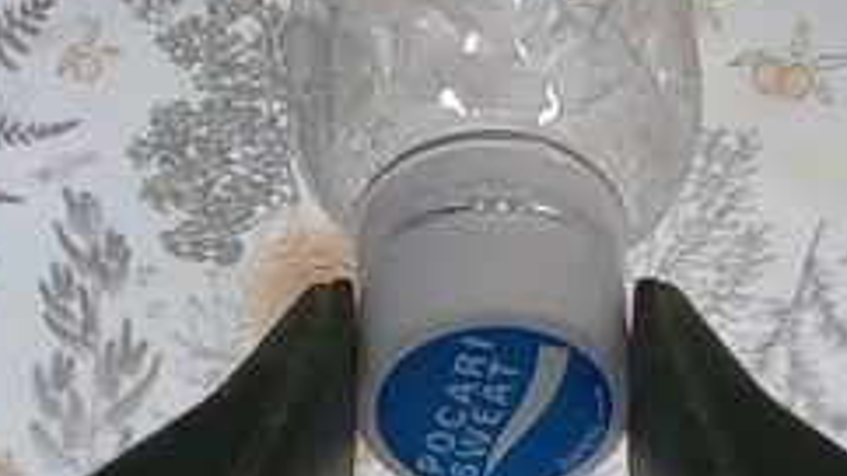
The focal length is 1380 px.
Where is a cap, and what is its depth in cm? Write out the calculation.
Position in the image: (491, 236)
Edge pixels: (362, 316), (624, 316)
Apparent span = 624 - 362 = 262 px
Physical span ≈ 2.6 cm
Depth = focal length · physical span / apparent span = 1380 · 2.6 / 262 = 13.7 cm
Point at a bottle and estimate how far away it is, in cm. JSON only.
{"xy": [491, 68], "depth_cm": 15.3}
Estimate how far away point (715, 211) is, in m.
0.387
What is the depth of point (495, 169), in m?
0.144
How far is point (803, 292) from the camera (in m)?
0.393
